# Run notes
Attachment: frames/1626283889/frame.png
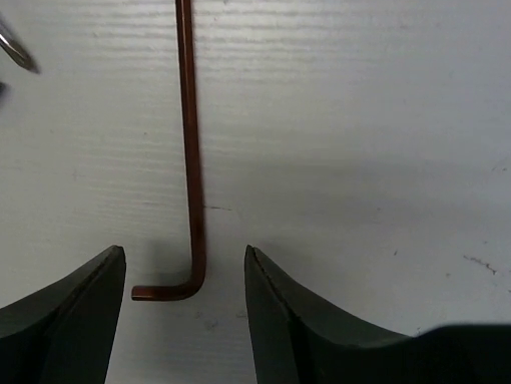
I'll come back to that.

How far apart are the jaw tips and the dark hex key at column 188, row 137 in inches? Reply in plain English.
The dark hex key at column 188, row 137 is located 1.9 in from the end effector's fingertips.

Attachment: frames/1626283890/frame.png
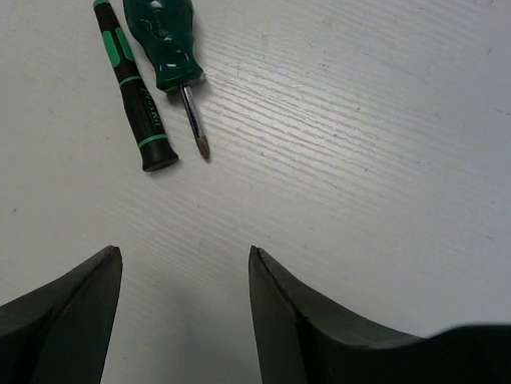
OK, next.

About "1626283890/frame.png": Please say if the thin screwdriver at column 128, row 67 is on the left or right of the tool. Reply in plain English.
Compared with the jaws, the thin screwdriver at column 128, row 67 is off to the left.

